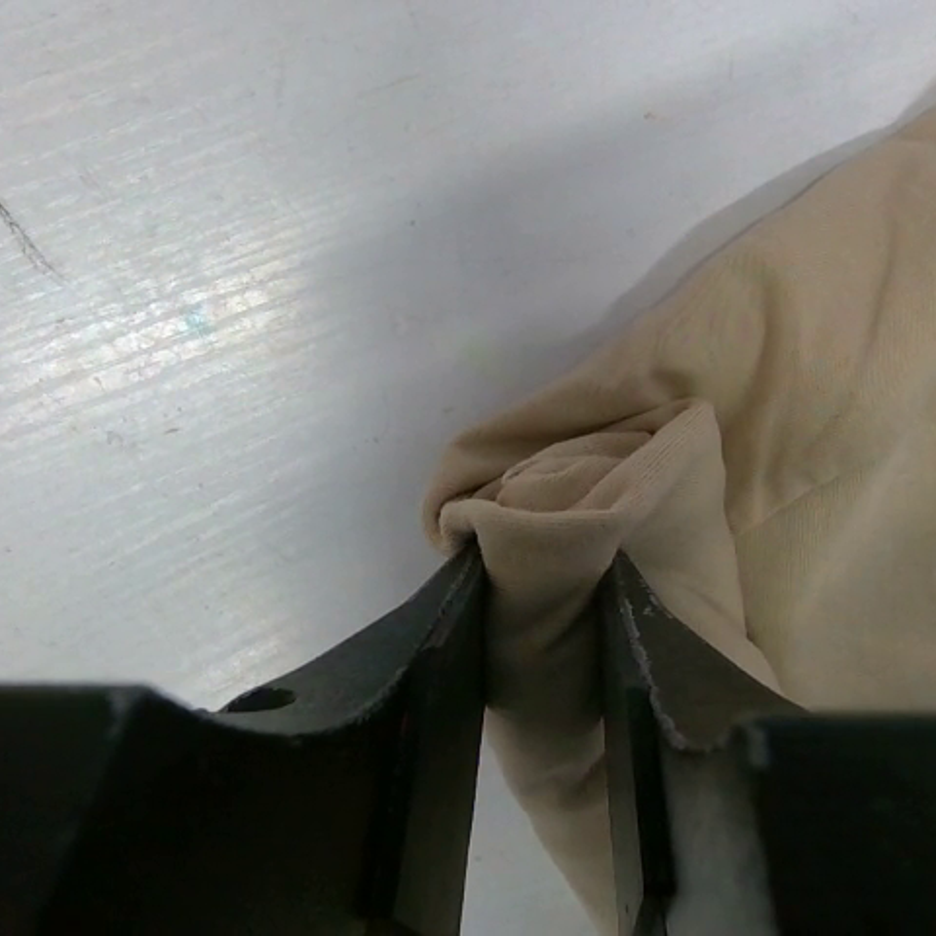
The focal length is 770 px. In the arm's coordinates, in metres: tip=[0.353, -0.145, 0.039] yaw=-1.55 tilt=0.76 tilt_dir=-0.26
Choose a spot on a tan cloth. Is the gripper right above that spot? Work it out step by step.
Tan cloth: pixel (851, 449)
Going straight down, the gripper lands at: (547, 563)
Error right in the image ≈ 0.082 m
Error up in the image ≈ 0.017 m
Image right, in the arm's axes = (cos(yaw), sin(yaw)) = (cos(-1.55), sin(-1.55)) = (0.021, -1.000)
Image up, in the arm's axes = (-sin(yaw), cos(yaw)) = (1.000, 0.021)
Move = error right × image right + error up × image up = 0.082 × (0.021, -1.000) + 0.017 × (1.000, 0.021) = (0.019, -0.082) m
Goal = tip + move = (0.353, -0.145) + (0.019, -0.082) = (0.372, -0.227) m
Length of the move = √(0.019² + (-0.082)²) = 0.084 m
Lined up (within 0.02 m)? 0.084 ≥ 0.02, so no
